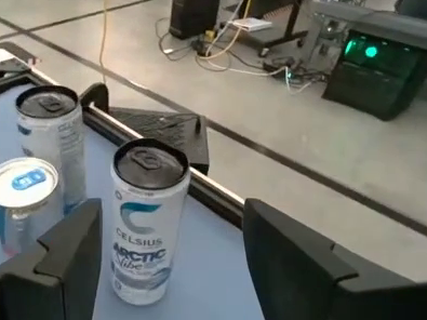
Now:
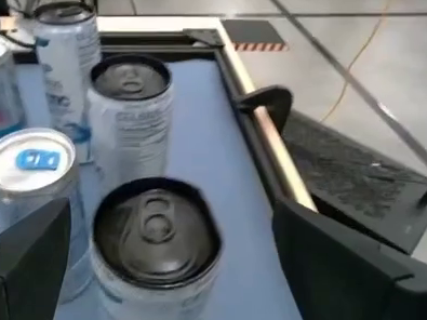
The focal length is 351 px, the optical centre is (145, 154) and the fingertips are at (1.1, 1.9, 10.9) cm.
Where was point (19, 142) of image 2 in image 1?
[4, 172]
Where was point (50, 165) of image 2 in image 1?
[39, 179]
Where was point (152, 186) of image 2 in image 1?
[132, 146]
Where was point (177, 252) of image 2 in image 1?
[167, 170]
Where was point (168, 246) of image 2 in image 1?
[162, 169]
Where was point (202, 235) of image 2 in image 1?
[172, 157]
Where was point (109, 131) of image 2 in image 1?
[53, 142]
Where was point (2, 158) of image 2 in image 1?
out of view
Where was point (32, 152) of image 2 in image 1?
[21, 176]
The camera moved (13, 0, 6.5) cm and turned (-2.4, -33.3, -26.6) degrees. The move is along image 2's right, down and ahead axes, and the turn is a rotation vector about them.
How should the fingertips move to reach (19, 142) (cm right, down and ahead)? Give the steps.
In image 1: (4, 172)
Lens distortion: small
Without the rotation = (4, 172) rotated by (2.4, 33.3, 26.6) degrees = (219, 141)
Parallax in x = 219 - 19 = 200 px
Pixels from centre = 219 - 145 = 74 px
Depth = (focal length × move right - pixels from centre × move ahead) / parallax = (351 × 13 - 74 × 6.5) / 200 = (4563 - 481) / 200 = 4082 / 200 = 20.4 cm
Right of the camera = (x - centre x) × depth / focal length = (19 - 145) × 20.4 / 351 = -7.3 cm
Down from the camera = (y - centre y) × depth / focal length = (142 - 154) × 20.4 / 351 = -0.7 cm
From the fingertips = (right, down, depth) - fingertips = (-7.3, -0.7, 20.4) - (1.1, 1.9, 10.9) = (-8.4, -2.6, 9.5) cm
Between the fingers? no
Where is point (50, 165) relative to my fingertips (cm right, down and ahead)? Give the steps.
In image 1: (39, 179)
Lens distortion: small
Without the rotation = (39, 179) rotated by (2.4, 33.3, 26.6) degrees = (245, 162)
Parallax in x = 245 - 50 = 195 px
Pixels from centre = 245 - 145 = 100 px
Depth = (focal length × move right - pixels from centre × move ahead) / parallax = (351 × 13 - 100 × 6.5) / 195 = (4563 - 650) / 195 = 3913 / 195 = 20.1 cm
Right of the camera = (x - centre x) × depth / focal length = (50 - 145) × 20.1 / 351 = -5.4 cm
Down from the camera = (y - centre y) × depth / focal length = (165 - 154) × 20.1 / 351 = 0.6 cm
From the fingertips = (right, down, depth) - fingertips = (-5.4, 0.6, 20.1) - (1.1, 1.9, 10.9) = (-6.5, -1.3, 9.2) cm
Between the fingers? no
